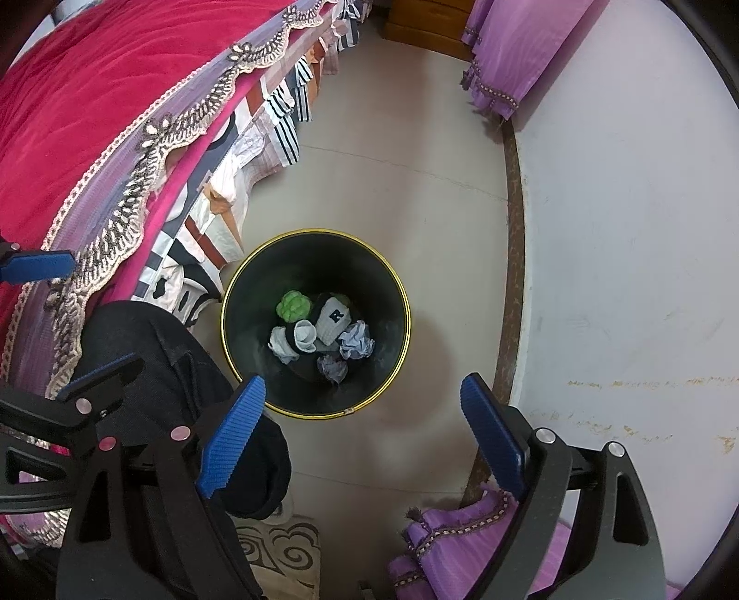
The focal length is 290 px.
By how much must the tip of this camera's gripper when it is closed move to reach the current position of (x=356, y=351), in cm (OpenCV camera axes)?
(-1.4, 5.1, 38.0)

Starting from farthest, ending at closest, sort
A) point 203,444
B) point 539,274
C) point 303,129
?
point 303,129
point 539,274
point 203,444

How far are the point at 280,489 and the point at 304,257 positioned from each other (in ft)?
1.281

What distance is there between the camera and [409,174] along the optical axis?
2.295 ft

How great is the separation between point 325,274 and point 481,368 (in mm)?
414

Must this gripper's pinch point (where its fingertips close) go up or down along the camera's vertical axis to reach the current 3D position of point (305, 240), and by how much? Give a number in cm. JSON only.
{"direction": "up", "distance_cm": 12.3}

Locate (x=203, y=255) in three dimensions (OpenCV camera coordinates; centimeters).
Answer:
(-24.1, -7.2, 37.3)

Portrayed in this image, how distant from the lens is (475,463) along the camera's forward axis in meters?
0.552

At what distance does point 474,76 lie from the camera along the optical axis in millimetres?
628

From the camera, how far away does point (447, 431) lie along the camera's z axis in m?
0.575

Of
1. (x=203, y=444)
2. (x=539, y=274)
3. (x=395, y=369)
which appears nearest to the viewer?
(x=203, y=444)

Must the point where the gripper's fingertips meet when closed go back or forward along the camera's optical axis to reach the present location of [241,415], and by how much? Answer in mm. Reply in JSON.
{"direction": "back", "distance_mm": 44}

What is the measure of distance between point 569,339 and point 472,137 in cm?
70.0

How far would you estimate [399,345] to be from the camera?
0.362m

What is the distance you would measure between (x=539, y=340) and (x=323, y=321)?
0.430m

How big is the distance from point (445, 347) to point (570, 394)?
30.3 cm

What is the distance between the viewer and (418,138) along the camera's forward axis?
734mm

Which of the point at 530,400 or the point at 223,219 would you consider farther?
the point at 530,400

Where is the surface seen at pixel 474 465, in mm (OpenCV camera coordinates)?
(262, 385, 556)

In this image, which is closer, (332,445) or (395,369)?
(395,369)

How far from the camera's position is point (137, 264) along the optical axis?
0.793 ft

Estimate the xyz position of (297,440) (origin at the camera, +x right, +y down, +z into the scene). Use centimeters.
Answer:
(-14.0, 29.1, 54.2)

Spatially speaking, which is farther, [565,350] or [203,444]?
[565,350]

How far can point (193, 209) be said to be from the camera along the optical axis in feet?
1.096

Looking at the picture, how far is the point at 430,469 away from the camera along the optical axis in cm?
55.2

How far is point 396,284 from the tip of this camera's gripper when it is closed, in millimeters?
239

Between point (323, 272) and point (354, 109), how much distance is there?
61.2 cm
